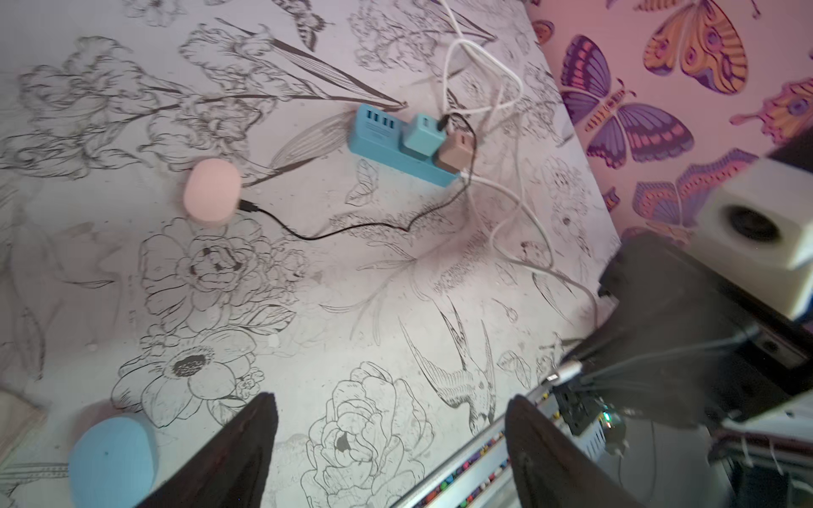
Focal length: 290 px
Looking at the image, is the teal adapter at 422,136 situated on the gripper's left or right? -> right
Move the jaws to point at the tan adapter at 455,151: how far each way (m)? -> right by 0.08, up by 0.03
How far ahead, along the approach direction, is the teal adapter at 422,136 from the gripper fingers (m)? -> 0.29
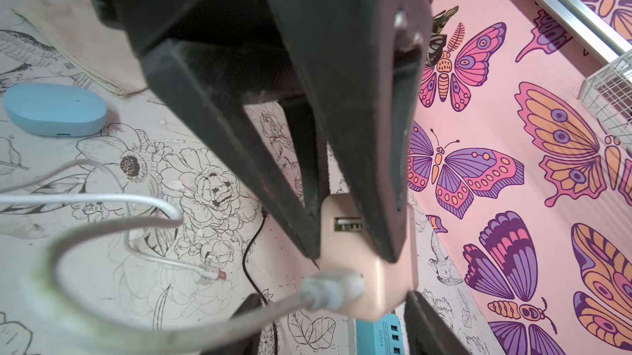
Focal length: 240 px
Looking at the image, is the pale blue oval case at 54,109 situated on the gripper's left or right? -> left
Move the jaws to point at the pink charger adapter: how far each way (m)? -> right by 0.01, up by 0.03
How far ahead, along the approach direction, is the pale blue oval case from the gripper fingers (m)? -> 0.14
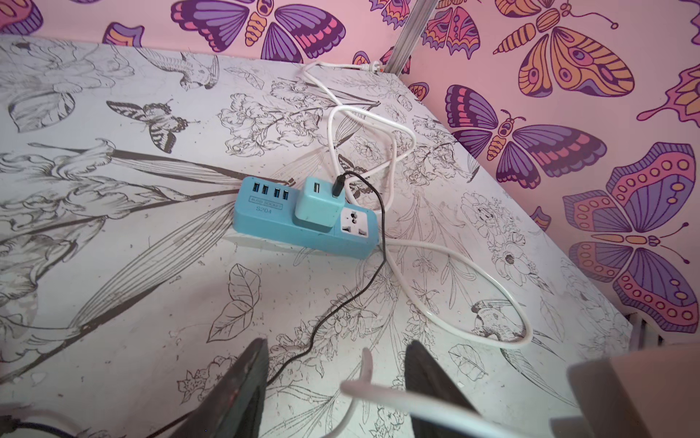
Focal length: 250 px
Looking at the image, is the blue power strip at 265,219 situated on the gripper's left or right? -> left
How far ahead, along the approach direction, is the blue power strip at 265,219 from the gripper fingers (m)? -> 0.15
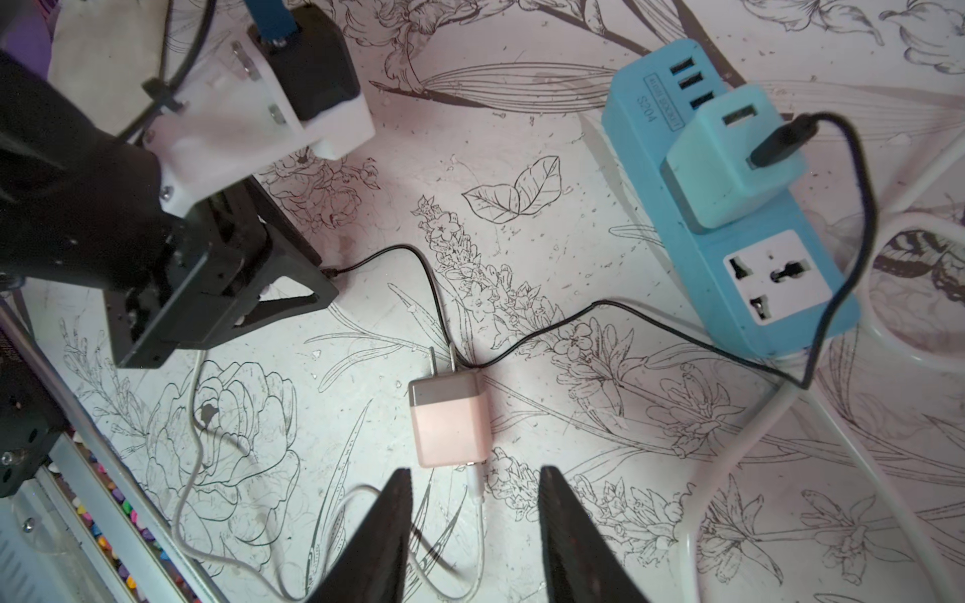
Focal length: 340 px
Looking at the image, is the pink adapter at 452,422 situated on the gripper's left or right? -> left
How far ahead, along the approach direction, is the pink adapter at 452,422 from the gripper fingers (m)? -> 0.07
